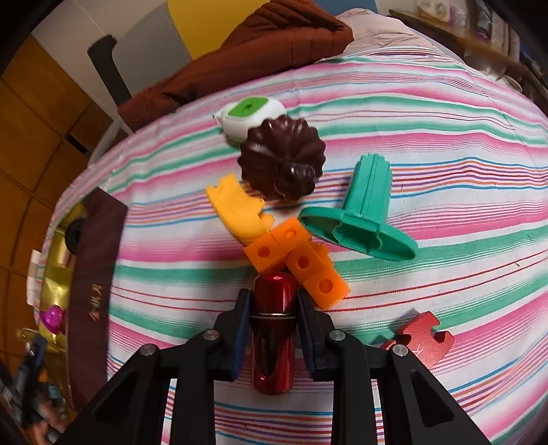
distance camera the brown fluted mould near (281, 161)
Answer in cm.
12.7 centimetres.
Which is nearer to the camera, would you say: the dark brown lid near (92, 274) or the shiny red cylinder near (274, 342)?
The shiny red cylinder.
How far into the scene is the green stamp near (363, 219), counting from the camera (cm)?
10.3 centimetres.
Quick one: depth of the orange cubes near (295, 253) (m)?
0.119 metres.
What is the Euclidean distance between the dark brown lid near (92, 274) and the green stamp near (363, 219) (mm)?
251 millimetres.
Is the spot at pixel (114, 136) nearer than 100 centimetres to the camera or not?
Yes.
